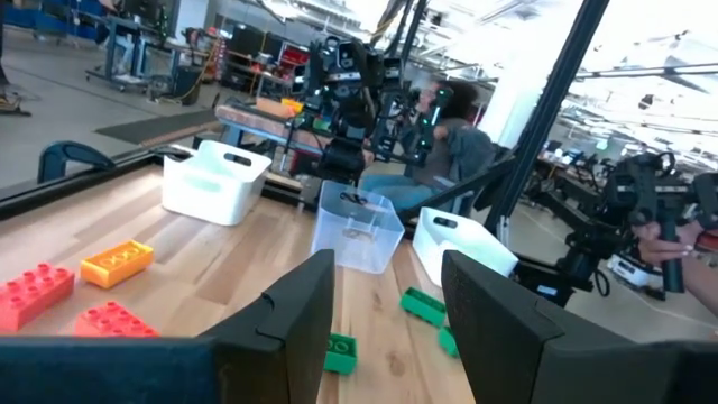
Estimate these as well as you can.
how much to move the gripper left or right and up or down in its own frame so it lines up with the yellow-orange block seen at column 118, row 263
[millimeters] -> left 267 mm, down 131 mm
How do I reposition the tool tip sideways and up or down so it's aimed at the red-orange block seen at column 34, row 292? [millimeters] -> left 286 mm, down 117 mm
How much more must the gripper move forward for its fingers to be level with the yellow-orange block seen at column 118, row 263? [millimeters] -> 238 mm
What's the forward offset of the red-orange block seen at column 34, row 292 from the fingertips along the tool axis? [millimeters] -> 162 mm
